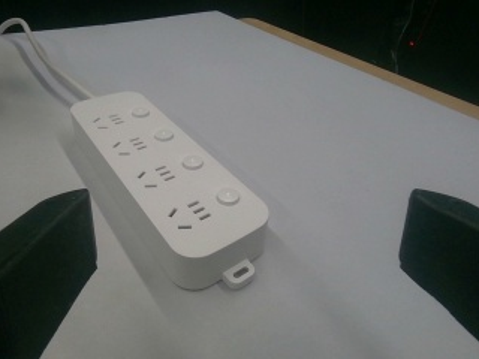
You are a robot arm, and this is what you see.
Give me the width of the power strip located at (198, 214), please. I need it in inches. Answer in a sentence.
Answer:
The power strip located at (198, 214) has a width of 2.9 in.
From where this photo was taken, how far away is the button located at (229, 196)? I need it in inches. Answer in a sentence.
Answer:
In this image, the depth of the button located at (229, 196) is roughly 8.2 in.
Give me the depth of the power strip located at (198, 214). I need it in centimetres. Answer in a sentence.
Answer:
The camera is separated from the power strip located at (198, 214) by 19.6 cm.
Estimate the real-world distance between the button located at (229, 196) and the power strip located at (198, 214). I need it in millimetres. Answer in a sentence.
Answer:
The straight-line distance between the button located at (229, 196) and the power strip located at (198, 214) is 25 mm.
